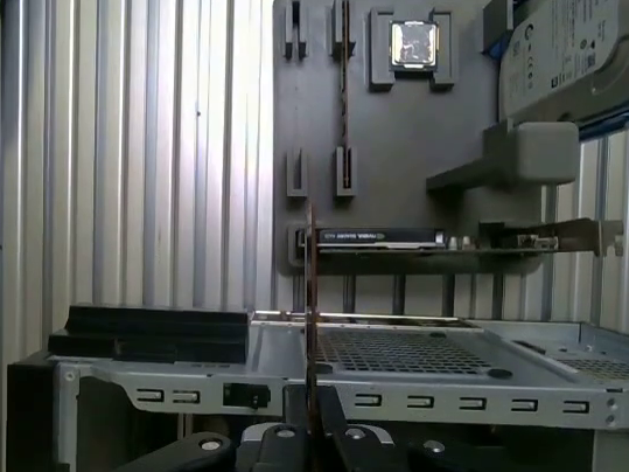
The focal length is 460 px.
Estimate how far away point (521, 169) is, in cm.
21.6
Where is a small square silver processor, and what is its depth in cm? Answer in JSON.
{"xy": [412, 36], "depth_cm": 33.5}
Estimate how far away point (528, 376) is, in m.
0.208
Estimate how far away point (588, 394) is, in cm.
19.2
